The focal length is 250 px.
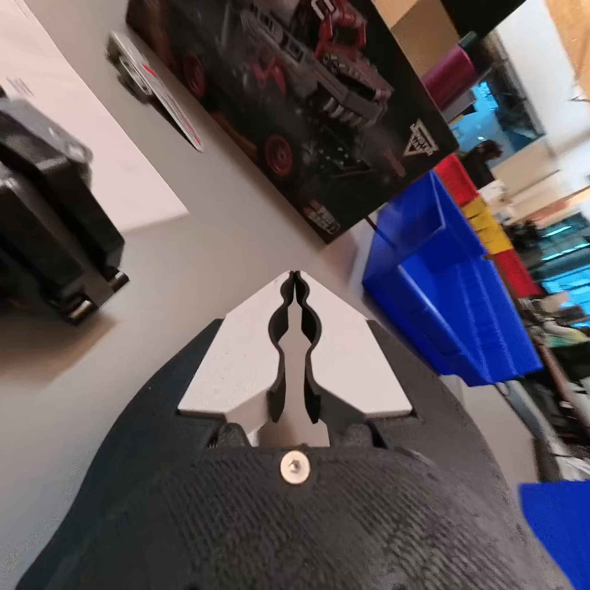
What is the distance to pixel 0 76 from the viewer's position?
12.4cm

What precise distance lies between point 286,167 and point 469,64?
307 mm

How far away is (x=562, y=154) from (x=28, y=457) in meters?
7.802

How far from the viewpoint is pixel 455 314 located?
0.407m

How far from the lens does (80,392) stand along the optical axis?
9.6 centimetres

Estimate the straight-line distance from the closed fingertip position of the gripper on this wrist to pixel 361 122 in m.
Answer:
0.144

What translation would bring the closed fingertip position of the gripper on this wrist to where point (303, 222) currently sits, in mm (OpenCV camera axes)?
(9, -64, 114)

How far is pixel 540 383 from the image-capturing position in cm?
241.0

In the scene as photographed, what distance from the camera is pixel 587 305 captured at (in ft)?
15.641

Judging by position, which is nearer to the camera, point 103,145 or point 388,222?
point 103,145

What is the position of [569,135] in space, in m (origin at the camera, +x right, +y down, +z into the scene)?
(5.307, -3.076, 4.780)

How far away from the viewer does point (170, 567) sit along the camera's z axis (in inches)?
1.50

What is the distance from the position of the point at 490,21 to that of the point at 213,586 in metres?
1.684

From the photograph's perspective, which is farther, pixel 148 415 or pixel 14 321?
pixel 14 321

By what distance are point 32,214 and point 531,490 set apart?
60.1 centimetres

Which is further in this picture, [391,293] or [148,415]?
[391,293]

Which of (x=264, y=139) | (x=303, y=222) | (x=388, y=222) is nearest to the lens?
(x=264, y=139)

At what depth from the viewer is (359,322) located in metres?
0.093

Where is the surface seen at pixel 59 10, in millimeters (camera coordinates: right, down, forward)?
(-159, -192, 167)

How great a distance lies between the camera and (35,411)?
8.7cm

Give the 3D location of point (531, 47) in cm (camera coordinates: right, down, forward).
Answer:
(423.7, -443.5, 444.1)

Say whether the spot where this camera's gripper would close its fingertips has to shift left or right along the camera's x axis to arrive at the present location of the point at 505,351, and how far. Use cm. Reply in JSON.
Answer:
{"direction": "right", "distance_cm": 26.6}

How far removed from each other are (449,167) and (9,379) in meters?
1.777

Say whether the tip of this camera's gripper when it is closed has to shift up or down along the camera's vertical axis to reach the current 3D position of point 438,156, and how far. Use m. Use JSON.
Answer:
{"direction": "up", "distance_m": 0.097}

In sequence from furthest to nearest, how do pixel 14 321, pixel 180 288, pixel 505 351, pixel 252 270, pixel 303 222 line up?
pixel 505 351 > pixel 303 222 > pixel 252 270 > pixel 180 288 > pixel 14 321

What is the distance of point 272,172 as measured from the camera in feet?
0.815

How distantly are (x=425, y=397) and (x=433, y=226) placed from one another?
0.740 ft
